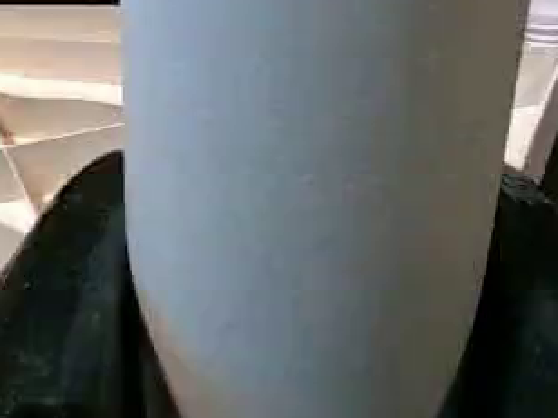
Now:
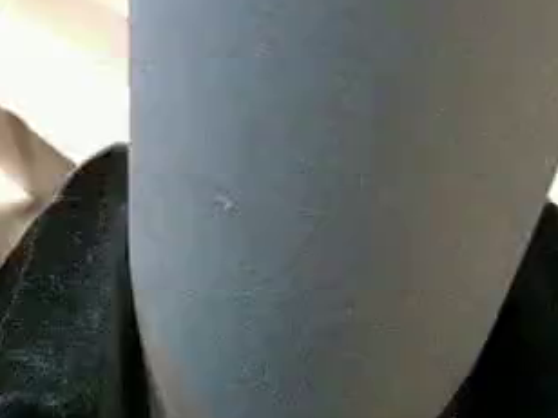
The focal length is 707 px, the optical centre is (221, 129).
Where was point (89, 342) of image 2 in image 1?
on the gripper
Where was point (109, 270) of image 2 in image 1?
on the gripper
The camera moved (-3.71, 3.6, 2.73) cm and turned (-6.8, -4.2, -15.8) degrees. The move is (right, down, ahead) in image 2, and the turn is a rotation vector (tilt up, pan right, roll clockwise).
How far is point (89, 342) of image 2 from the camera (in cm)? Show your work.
Same point in image 1: it moves with the camera, so can't triangulate
Depth ≈ 6.2 cm
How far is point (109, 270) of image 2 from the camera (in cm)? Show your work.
Same point in image 1: it moves with the camera, so can't triangulate
Depth ≈ 6.9 cm
